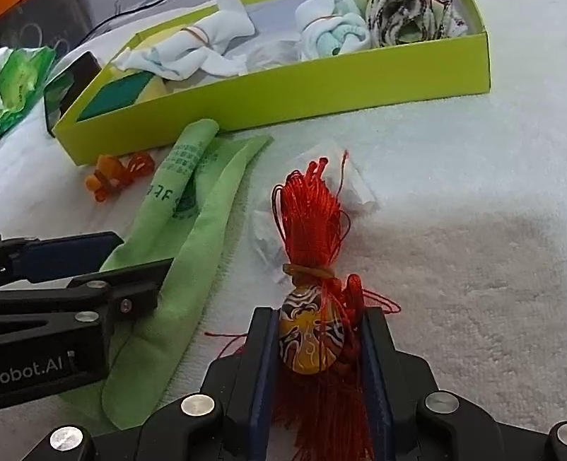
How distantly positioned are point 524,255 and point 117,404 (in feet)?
0.502

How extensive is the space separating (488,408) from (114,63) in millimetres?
306

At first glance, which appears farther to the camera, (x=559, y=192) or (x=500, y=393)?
(x=559, y=192)

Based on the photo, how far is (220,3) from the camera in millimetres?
321

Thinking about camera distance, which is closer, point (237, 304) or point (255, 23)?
point (237, 304)

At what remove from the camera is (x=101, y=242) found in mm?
195

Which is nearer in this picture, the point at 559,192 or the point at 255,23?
the point at 559,192

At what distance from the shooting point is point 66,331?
10.2 cm

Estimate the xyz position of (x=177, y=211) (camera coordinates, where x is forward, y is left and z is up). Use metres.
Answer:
(0.204, 0.051, 0.009)

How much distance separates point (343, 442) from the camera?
111 millimetres

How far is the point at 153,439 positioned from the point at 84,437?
1.4 centimetres

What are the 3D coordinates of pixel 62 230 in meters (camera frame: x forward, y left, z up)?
(0.245, 0.137, -0.001)

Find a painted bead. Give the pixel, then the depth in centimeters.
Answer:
(313, 331), 11.5 centimeters

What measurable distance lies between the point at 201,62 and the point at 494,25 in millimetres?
203

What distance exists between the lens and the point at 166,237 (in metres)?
0.196

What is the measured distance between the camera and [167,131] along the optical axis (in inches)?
9.80

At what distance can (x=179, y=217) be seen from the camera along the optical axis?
0.202 metres

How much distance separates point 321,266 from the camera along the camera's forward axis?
129 millimetres
